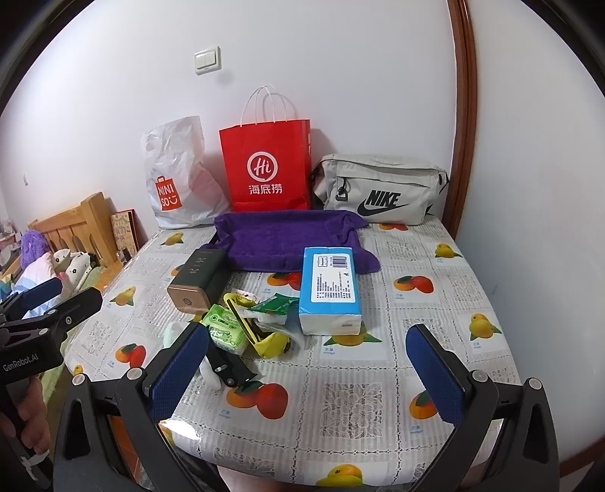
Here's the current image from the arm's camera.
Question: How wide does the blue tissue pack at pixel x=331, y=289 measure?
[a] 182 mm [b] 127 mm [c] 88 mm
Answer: [c] 88 mm

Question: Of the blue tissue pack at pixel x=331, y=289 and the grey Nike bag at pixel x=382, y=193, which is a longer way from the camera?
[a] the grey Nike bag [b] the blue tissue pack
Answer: [a] the grey Nike bag

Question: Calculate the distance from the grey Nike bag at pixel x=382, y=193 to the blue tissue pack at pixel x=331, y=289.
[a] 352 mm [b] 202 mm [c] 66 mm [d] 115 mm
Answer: [a] 352 mm

